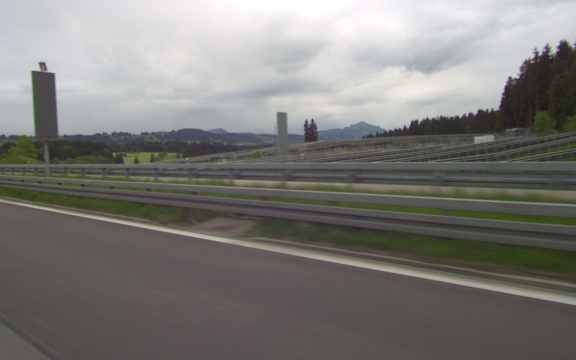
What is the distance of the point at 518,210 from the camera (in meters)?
5.74

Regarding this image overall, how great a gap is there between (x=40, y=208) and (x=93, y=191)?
2727mm

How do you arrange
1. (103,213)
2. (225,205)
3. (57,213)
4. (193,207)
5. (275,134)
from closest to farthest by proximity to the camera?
(225,205) < (193,207) < (103,213) < (57,213) < (275,134)

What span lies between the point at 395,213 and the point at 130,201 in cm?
763

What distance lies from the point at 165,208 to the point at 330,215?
4.92 metres

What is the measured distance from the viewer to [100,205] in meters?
11.5

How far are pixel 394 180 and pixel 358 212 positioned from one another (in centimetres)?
304

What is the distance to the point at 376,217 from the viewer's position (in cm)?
681

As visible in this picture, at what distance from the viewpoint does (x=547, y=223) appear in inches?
243

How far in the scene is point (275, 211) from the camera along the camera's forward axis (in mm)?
7969

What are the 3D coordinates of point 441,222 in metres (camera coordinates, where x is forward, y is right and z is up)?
(6.18, 2.23, -0.60)

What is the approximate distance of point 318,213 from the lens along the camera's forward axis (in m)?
7.36

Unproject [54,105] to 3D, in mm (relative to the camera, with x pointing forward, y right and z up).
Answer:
(18149, -11298, 3473)

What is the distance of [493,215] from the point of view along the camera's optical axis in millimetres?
7070

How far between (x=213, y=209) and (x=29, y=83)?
13908mm

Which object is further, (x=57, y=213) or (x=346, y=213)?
(x=57, y=213)

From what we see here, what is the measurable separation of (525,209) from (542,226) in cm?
35

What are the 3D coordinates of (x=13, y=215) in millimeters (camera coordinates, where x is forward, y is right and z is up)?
(11349, -8267, -1066)

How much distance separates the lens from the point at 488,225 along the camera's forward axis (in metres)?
5.85

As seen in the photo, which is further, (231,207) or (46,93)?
(46,93)

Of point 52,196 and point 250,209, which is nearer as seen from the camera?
point 250,209

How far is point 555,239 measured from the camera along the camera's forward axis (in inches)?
210

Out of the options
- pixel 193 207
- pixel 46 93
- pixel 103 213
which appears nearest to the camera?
pixel 193 207
